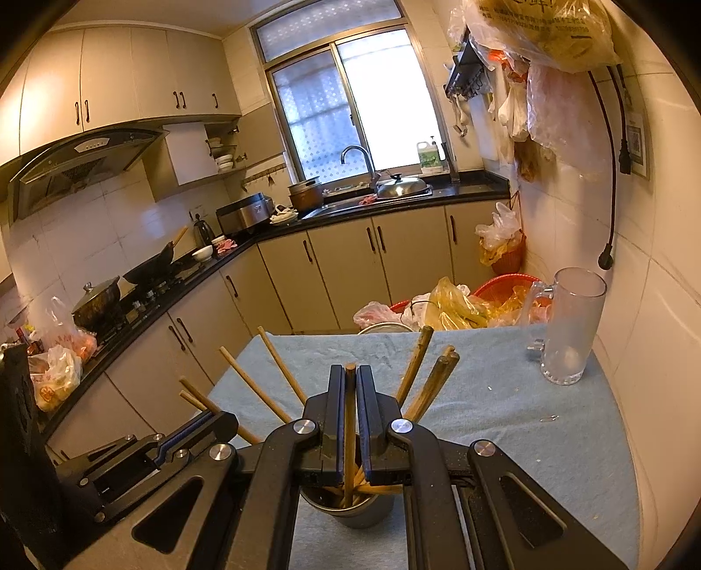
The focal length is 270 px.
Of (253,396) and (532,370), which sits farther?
(253,396)

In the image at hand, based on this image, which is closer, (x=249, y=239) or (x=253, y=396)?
(x=253, y=396)

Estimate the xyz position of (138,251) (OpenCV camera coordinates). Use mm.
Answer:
(-1238, -305, 1241)

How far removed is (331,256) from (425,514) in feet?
4.768

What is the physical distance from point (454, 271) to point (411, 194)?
1.497 ft

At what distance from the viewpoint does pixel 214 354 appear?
1.183 metres

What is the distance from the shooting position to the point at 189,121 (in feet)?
3.960

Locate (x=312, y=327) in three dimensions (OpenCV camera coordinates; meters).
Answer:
(-0.223, 0.164, 1.799)

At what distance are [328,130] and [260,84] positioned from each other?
0.678 m

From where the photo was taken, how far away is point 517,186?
2.899 ft

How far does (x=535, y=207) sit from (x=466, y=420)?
2.749 feet

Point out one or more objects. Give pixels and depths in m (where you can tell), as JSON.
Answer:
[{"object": "mug", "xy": [570, 325], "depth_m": 0.249}, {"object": "upright chopstick", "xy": [349, 434]}]

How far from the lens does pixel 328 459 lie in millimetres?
69

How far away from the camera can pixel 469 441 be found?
27.3 cm

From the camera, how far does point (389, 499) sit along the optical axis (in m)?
0.213

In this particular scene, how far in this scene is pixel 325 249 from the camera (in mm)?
1445

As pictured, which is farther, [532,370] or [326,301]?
[326,301]

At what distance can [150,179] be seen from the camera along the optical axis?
4.084ft
